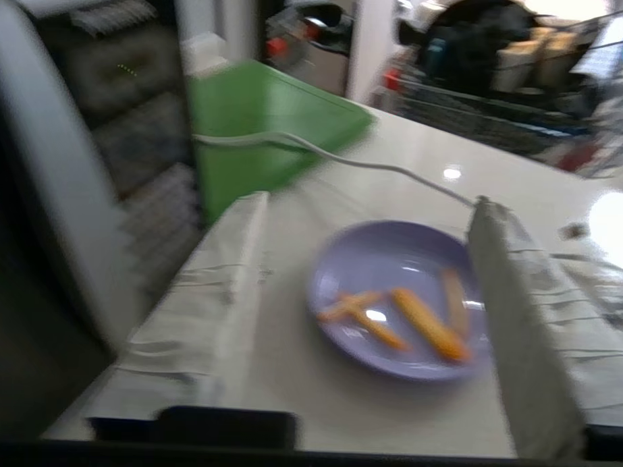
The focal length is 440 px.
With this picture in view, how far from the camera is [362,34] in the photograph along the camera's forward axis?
3.875 feet

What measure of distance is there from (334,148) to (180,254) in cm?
30.8

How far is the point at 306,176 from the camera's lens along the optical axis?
0.558m

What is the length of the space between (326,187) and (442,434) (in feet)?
1.021

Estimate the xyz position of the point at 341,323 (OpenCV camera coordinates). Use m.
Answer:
(0.027, 0.081, 0.393)

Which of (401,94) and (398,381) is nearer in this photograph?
(398,381)

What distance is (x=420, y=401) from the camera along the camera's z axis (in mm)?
356

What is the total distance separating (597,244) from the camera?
509 millimetres

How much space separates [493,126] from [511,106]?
58 millimetres

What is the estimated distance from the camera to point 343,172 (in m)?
0.571

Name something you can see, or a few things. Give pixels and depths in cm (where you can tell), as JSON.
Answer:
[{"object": "white cable", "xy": [366, 164]}, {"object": "cluttered wire rack", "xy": [501, 115]}, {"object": "green board", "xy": [265, 123], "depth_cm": 60.3}]

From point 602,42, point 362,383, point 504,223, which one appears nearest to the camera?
point 504,223

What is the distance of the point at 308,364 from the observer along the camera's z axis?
373mm

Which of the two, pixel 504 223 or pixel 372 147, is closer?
pixel 504 223

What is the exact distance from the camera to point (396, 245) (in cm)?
46.9

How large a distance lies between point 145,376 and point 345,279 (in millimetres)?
366

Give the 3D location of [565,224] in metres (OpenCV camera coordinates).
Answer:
(0.320, -0.012, 0.531)

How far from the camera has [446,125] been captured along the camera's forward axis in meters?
0.998
